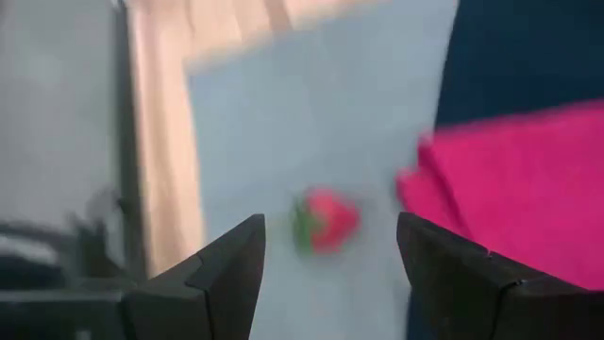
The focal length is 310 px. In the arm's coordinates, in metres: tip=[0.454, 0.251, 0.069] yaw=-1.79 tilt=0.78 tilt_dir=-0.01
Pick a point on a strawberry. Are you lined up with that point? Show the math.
Strawberry: at (325, 220)
Spot straight below the gripper: (348, 254)
Offset right in the picture ≈ -0.012 m
Offset up in the picture ≈ 0.018 m
Picture right, in the arm's axes = (cos(yaw), sin(yaw)) = (cos(-1.79), sin(-1.79)) = (-0.217, -0.976)
Picture up, in the arm's axes = (-sin(yaw), cos(yaw)) = (0.976, -0.217)
Move = offset right · picture right + offset up · picture up = -0.012 · (-0.217, -0.976) + 0.018 · (0.976, -0.217) = (0.020, 0.008) m
Goal = tip + move = (0.454, 0.251) + (0.020, 0.008) = (0.474, 0.259) m
Length of the move = √(0.020² + 0.008²) = 0.022 m
Lined up (within 0.02 m)? 0.022 ≥ 0.02, so no
